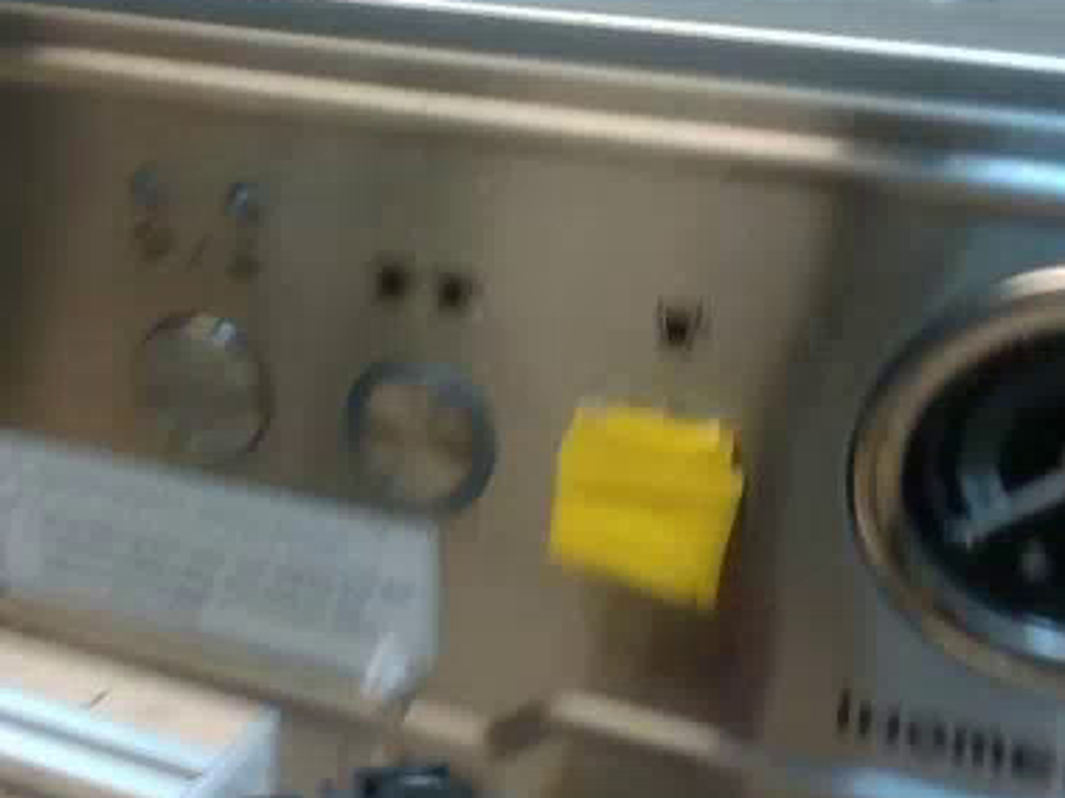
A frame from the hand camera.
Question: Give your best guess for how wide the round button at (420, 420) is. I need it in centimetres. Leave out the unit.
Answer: 1.9

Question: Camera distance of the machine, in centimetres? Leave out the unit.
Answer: 19.9

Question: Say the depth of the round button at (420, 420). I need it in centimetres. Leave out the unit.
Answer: 20.9

